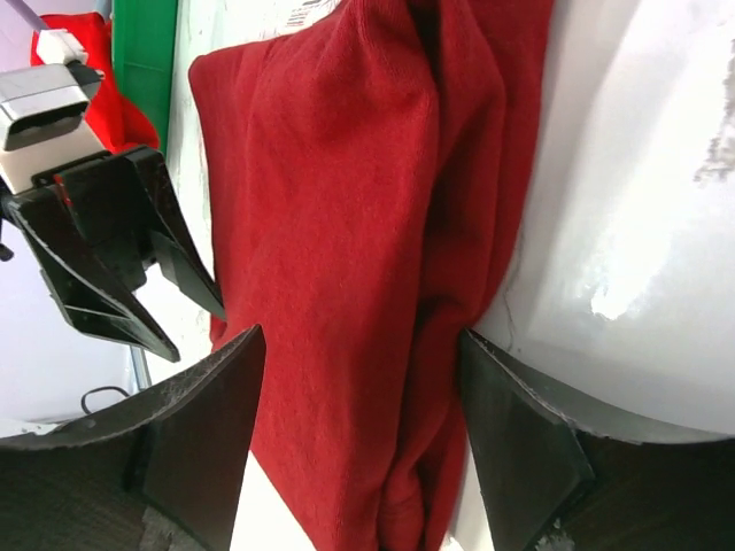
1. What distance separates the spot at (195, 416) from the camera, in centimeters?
8.9 cm
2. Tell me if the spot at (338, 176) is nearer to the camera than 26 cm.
yep
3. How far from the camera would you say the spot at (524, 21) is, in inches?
4.5 in
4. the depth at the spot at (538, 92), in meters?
0.120 m
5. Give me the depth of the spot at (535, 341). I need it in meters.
0.128 m
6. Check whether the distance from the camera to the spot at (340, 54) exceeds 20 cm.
nope
